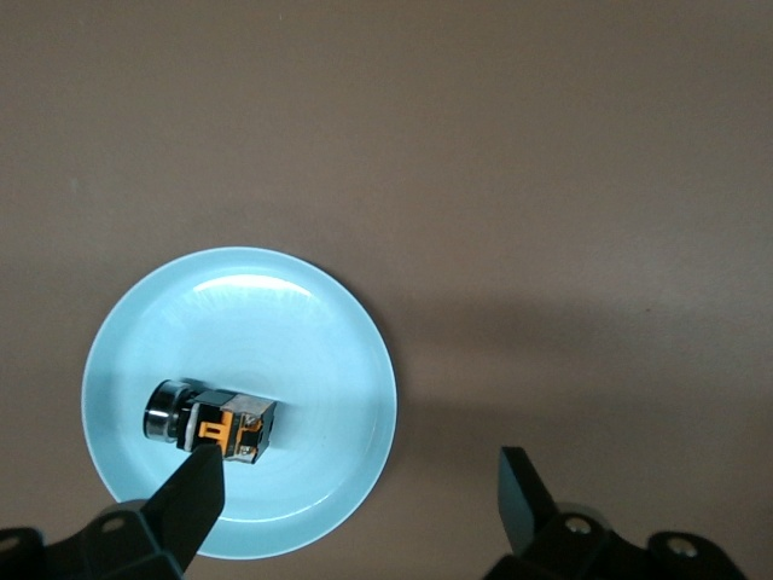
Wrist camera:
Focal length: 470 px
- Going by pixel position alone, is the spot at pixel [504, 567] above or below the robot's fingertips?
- Below.
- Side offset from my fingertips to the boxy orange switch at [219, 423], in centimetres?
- Left: 8.4 centimetres.
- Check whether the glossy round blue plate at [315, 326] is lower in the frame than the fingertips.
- No.
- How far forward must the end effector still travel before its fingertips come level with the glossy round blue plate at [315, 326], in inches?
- Roughly 4.9 inches.
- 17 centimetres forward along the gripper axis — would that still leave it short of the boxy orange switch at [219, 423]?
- No.
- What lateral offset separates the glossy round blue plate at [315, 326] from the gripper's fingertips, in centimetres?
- Left: 3.5 centimetres.
